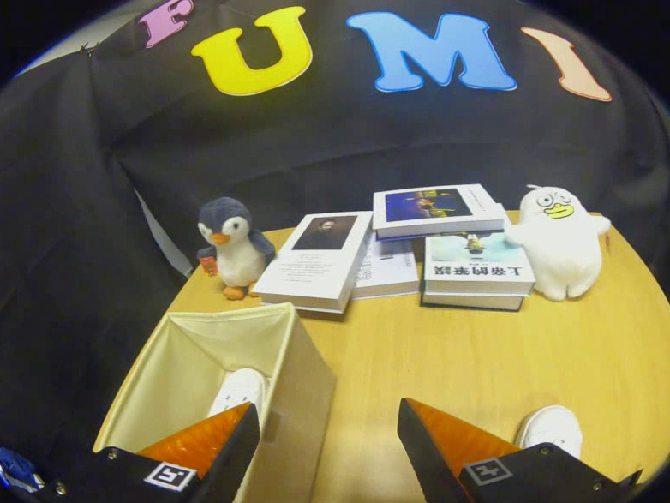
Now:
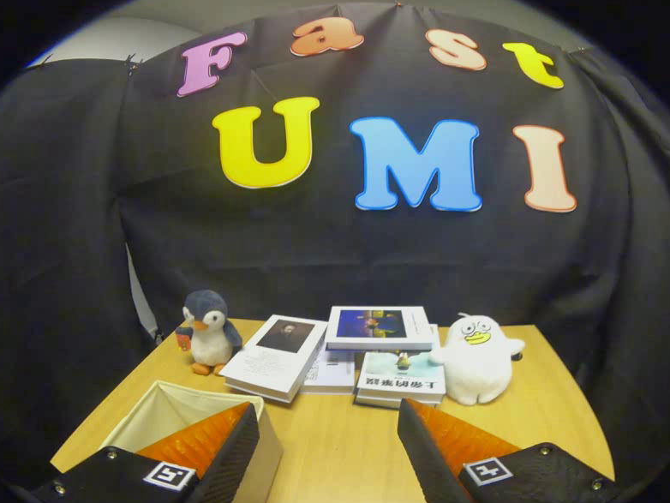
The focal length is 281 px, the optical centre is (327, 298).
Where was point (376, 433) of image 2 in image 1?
[455, 343]
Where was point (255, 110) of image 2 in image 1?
[236, 31]
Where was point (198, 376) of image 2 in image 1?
[232, 302]
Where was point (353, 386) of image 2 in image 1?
[418, 281]
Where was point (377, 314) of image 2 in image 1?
[429, 194]
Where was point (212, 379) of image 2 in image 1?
[248, 301]
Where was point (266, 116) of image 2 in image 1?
[249, 32]
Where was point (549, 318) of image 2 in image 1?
[614, 207]
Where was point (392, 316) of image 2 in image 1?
[448, 195]
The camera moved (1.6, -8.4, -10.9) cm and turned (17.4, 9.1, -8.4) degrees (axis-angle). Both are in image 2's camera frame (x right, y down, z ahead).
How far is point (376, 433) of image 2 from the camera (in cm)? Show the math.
Same point in image 1: (455, 343)
Lens distortion: too large to triangulate
Estimated depth ≈ 46.7 cm
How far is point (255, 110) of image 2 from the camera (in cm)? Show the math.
Same point in image 1: (236, 31)
Lens distortion: too large to triangulate
Estimated depth ≈ 65.1 cm
